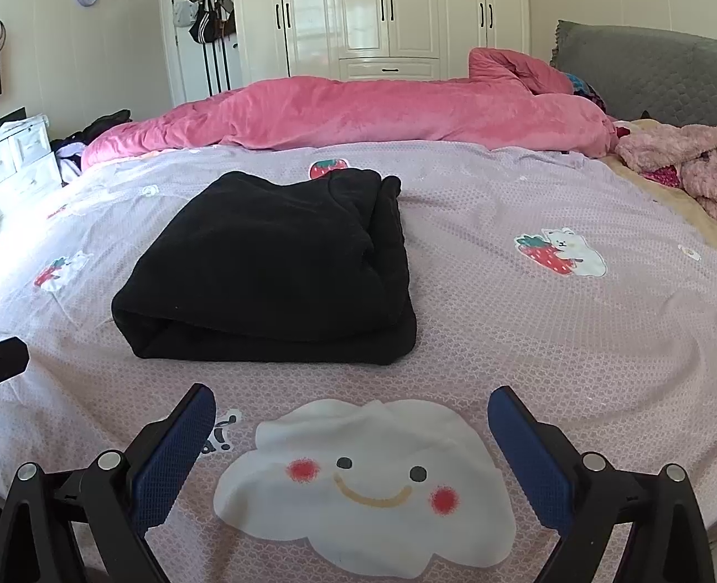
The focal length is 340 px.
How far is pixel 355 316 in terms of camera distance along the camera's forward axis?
0.180 metres

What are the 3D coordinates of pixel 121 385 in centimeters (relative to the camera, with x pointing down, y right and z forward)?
(6.3, -15.9, 18.1)

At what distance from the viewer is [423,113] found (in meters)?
0.519

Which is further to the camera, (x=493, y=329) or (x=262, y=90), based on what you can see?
(x=262, y=90)

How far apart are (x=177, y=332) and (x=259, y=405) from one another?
0.077 m

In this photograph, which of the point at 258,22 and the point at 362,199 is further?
the point at 258,22

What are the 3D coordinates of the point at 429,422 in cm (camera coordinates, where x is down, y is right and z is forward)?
(6.2, 3.4, 15.2)

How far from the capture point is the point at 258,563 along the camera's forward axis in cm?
10.7

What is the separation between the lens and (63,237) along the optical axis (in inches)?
15.23

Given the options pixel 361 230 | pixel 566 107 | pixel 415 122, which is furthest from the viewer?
pixel 566 107

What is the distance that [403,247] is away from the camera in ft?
0.754

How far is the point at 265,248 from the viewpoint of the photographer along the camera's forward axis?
0.649 feet

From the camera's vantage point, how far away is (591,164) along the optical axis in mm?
492

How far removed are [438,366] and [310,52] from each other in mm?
2798

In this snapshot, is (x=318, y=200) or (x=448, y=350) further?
(x=318, y=200)

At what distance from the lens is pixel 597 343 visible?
0.619 feet

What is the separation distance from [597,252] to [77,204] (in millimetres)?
853

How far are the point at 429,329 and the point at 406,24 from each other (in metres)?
2.796

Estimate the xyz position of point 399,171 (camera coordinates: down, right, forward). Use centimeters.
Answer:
(-16.5, 5.6, 44.6)

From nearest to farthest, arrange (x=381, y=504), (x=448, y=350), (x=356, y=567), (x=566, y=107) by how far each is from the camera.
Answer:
(x=356, y=567) → (x=381, y=504) → (x=448, y=350) → (x=566, y=107)

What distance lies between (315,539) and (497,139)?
62.7 centimetres

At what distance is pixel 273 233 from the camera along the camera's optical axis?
0.679 ft

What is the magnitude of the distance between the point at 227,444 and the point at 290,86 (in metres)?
0.680
